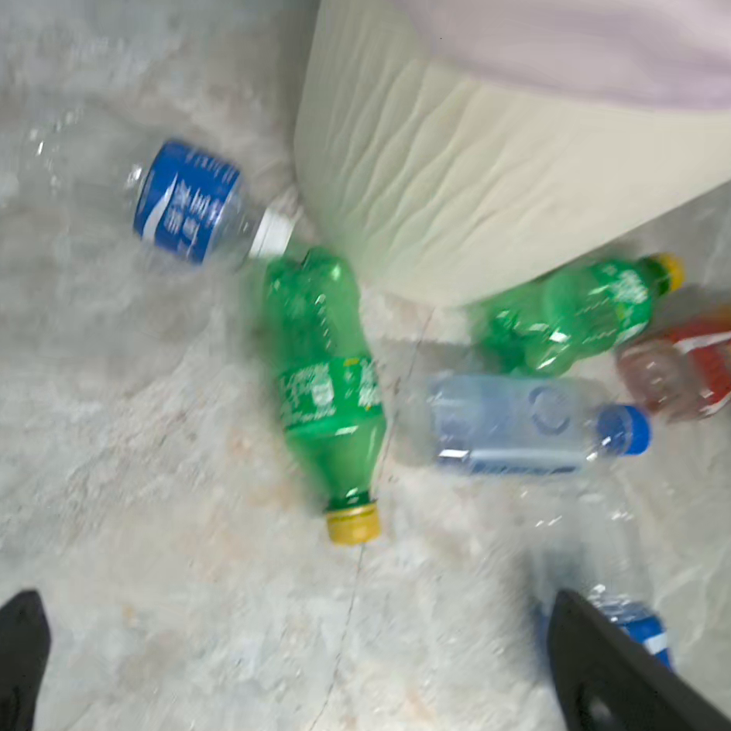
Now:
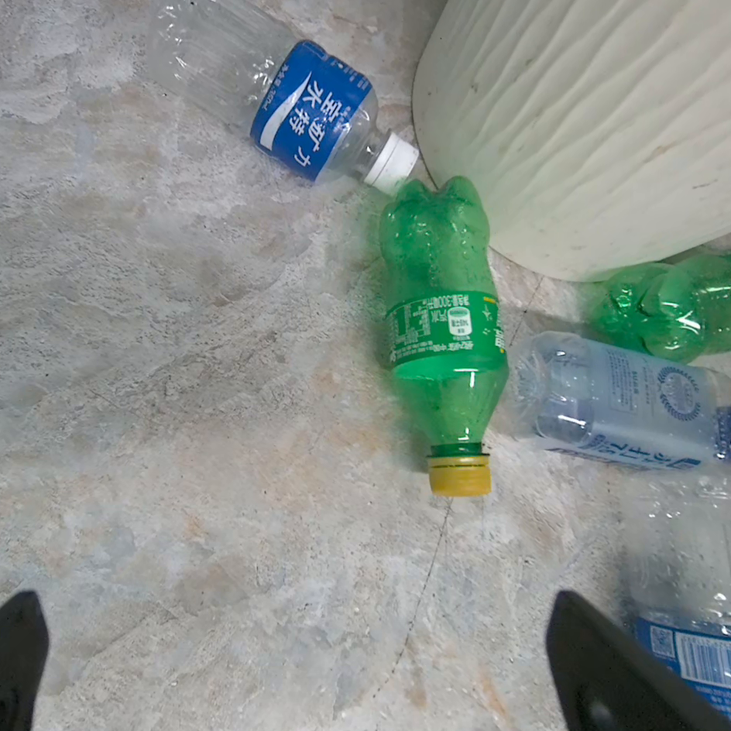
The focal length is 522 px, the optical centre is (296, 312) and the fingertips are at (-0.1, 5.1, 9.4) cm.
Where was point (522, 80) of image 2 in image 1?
[362, 164]
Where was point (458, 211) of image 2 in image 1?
[323, 284]
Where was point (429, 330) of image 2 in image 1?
[298, 401]
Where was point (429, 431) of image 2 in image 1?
[324, 486]
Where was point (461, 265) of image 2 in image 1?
[331, 332]
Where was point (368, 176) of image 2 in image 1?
[251, 251]
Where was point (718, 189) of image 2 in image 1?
[544, 239]
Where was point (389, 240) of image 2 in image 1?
[275, 310]
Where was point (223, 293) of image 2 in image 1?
[130, 384]
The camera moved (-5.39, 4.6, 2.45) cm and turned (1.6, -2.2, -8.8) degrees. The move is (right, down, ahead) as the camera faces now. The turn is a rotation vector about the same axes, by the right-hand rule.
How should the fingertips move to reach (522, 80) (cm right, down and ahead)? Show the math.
In image 1: (362, 164)
Lens distortion: small
With the camera's turn undone = (362, 164) rotated by (-1.6, 2.2, 8.8) degrees = (403, 192)
Shift in x = 403 - 522 = -119 px
Pixels from centre = 403 - 296 = 107 px
Depth = (focal length * move right - pixels from centre * move ahead) / shift = (522 * (-5.39) - 107 * 2.45) / (-119) = (-2813.58 - 262.15) / (-119) = -3075.73 / (-119) = 25.8 cm
Right of the camera ~ 11.2 cm
Down from the camera ~ -10.8 cm
Offset = (right, down, depth) - fingertips = (11.2, -10.8, 25.8) - (-0.1, 5.1, 9.4) = (11.3, -15.9, 16.4) cm
Is that point where the fingertips would close? no
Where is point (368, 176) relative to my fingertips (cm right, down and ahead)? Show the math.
In image 1: (251, 251)
Lens distortion: small
With the camera's turn undone = (251, 251) rotated by (-1.6, 2.2, 8.8) degrees = (280, 261)
Shift in x = 280 - 368 = -88 px
Pixels from centre = 280 - 296 = -16 px
Depth = (focal length * move right - pixels from centre * move ahead) / shift = (522 * (-5.39) - (-16) * 2.45) / (-88) = (-2813.58 - (-39.2)) / (-88) = -2774.38 / (-88) = 31.5 cm
Right of the camera ~ 4.4 cm
Down from the camera ~ -7.7 cm
Offset = (right, down, depth) - fingertips = (4.4, -7.7, 31.5) - (-0.1, 5.1, 9.4) = (4.5, -12.8, 22.1) cm
Is that point where the fingertips would close? no
